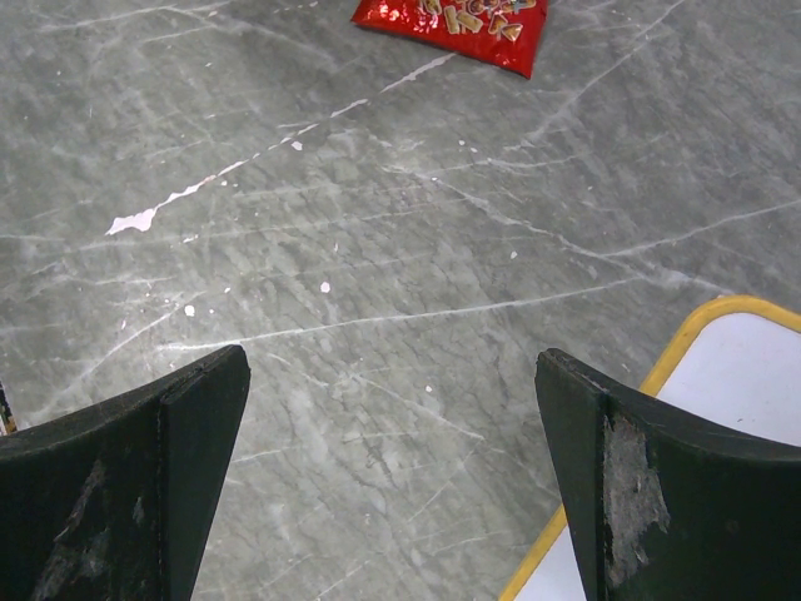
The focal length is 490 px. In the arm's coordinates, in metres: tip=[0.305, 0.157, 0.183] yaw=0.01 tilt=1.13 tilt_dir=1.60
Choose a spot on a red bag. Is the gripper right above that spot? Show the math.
Red bag: pixel (496, 31)
Where the gripper would land: (415, 390)
Error right in the picture ~ 0.061 m
Error up in the picture ~ 0.258 m
Picture right, in the arm's axes = (cos(yaw), sin(yaw)) = (cos(0.01), sin(0.01)) = (1.000, 0.010)
Picture up, in the arm's axes = (-sin(yaw), cos(yaw)) = (-0.010, 1.000)
Move = error right * picture right + error up * picture up = 0.061 * (1.000, 0.010) + 0.258 * (-0.010, 1.000) = (0.058, 0.259) m
Target = tip + move = (0.305, 0.157) + (0.058, 0.259) = (0.363, 0.416) m
Length of the move = sqrt(0.058**2 + 0.259**2) = 0.265 m
Lined up (within 0.02 m)? 0.265 >= 0.02, so no
